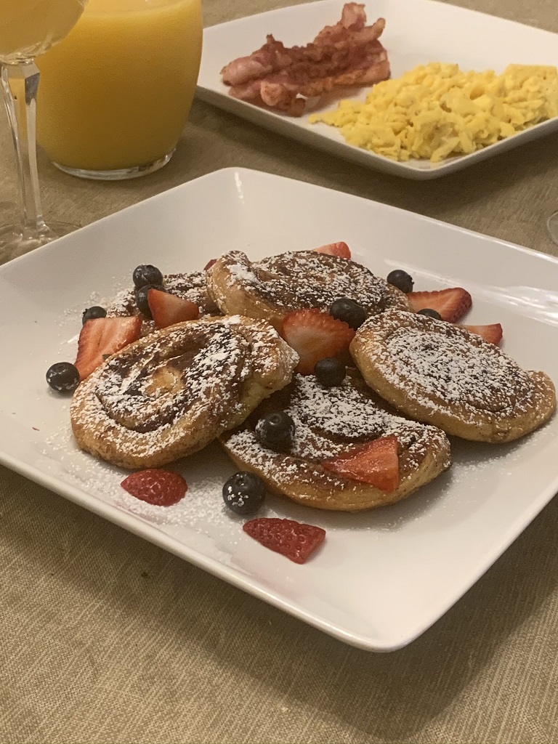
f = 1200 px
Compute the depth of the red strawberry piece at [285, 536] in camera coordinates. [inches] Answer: 16.3 inches
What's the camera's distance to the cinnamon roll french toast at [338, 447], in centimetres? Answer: 45.2 centimetres
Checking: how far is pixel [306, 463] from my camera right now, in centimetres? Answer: 44.6 centimetres
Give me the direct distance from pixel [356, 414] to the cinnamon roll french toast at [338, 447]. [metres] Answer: 0.019 metres
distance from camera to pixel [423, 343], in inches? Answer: 19.4 inches
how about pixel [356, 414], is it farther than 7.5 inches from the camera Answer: yes
